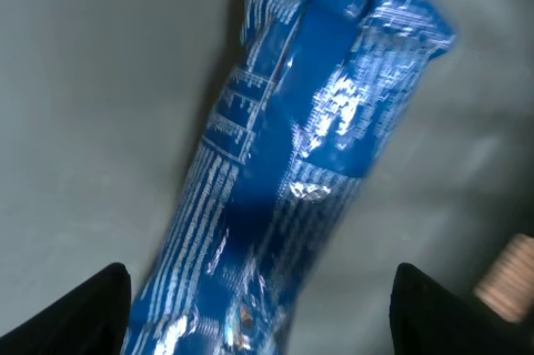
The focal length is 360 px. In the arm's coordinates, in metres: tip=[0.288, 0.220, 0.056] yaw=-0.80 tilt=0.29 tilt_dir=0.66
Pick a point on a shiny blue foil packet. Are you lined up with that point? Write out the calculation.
Shiny blue foil packet: pixel (341, 42)
Going straight down, the gripper lands at: (249, 224)
Offset right in the image: about 0.022 m
Offset up in the image: about 0.063 m
Image right, in the arm's axes = (cos(yaw), sin(yaw)) = (cos(-0.80), sin(-0.80)) = (0.697, -0.717)
Image up, in the arm's axes = (-sin(yaw), cos(yaw)) = (0.717, 0.697)
Move = offset right * image right + offset up * image up = 0.022 * (0.697, -0.717) + 0.063 * (0.717, 0.697) = (0.061, 0.028) m
New position = tip + move = (0.288, 0.220) + (0.061, 0.028) = (0.349, 0.248) m
Distance to move = sqrt(0.061^2 + 0.028^2) = 0.067 m
Lined up (within 0.02 m)? 0.067 >= 0.02, so no
